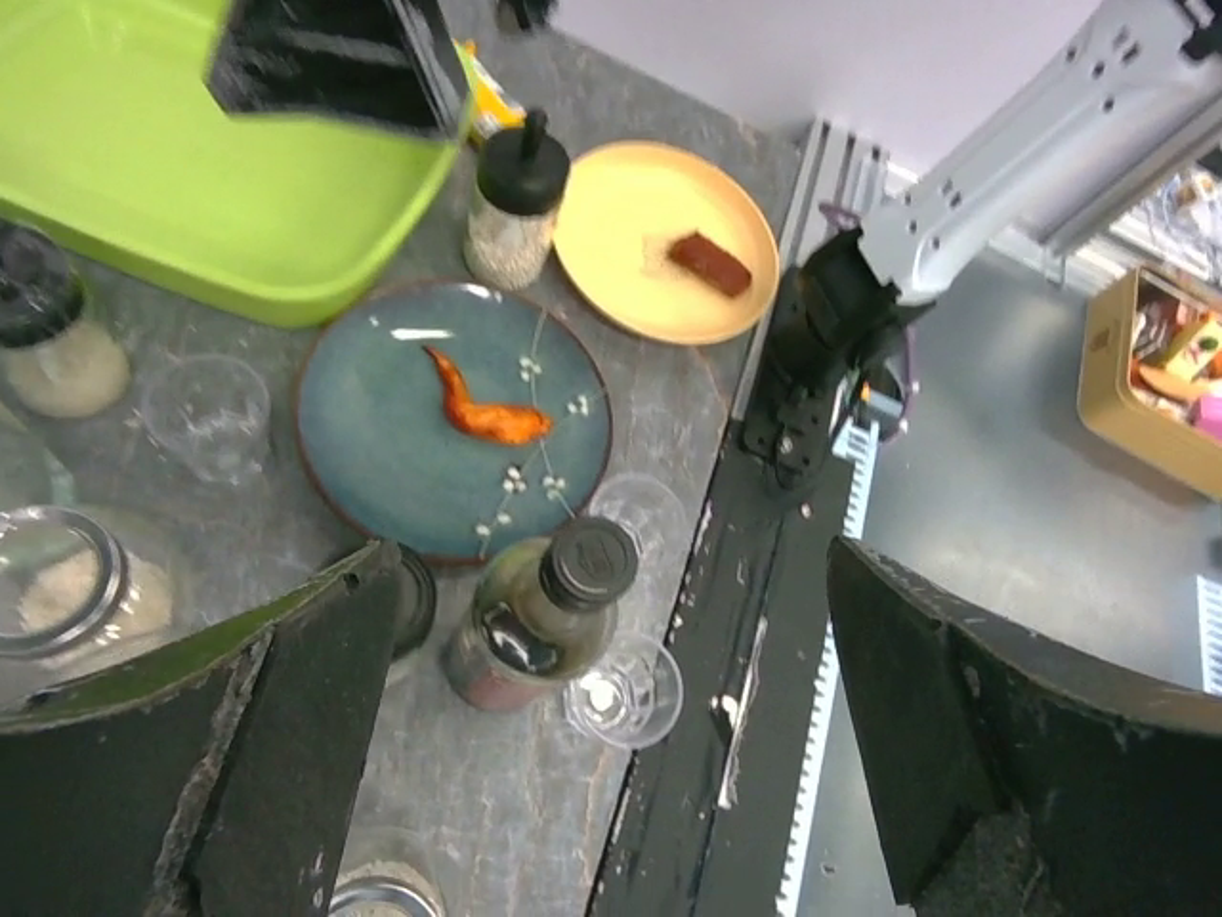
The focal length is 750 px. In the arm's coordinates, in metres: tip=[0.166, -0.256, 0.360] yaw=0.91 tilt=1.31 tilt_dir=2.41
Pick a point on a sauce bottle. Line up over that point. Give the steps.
Sauce bottle: pixel (548, 612)
Spot straight below the gripper: (475, 727)
Gap right in the picture ~ 0.009 m
Gap up in the picture ~ 0.021 m
Picture right, in the arm's axes = (cos(yaw), sin(yaw)) = (cos(0.91), sin(0.91)) = (0.614, 0.790)
Picture up, in the arm's axes = (-sin(yaw), cos(yaw)) = (-0.790, 0.614)
Move = gap right * picture right + gap up * picture up = 0.009 * (0.614, 0.790) + 0.021 * (-0.790, 0.614) = (-0.011, 0.020) m
Goal = tip + move = (0.166, -0.256) + (-0.011, 0.020) = (0.155, -0.236) m
Length of the move = sqrt((-0.011)**2 + 0.020**2) = 0.023 m
Already lined up (within 0.02 m)? 0.023 >= 0.02, so no
